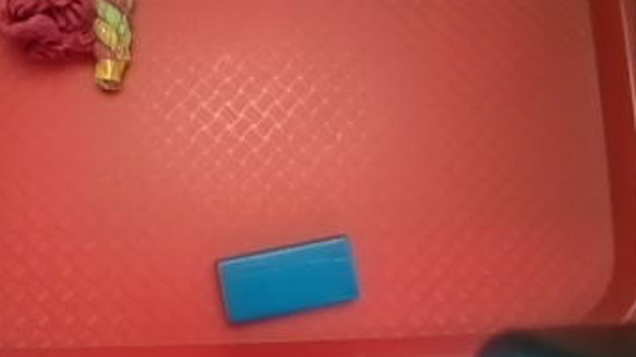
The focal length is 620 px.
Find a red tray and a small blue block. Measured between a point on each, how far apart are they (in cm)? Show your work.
Red tray: pixel (425, 122), depth: about 29.9 cm
Small blue block: pixel (289, 279), depth: about 28.3 cm
Difference across the image: about 10.0 cm
Depth difference = 29.9 - 28.3 = 1.6 cm
Total distance = sqrt(difference across the image^2 + depth difference^2) = sqrt(10.0^2 + 1.6^2) = 10.1 cm
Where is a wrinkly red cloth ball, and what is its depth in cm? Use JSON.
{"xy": [45, 12], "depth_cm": 28.3}
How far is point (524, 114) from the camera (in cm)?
30.2
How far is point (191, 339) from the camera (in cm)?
28.6
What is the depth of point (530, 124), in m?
0.301
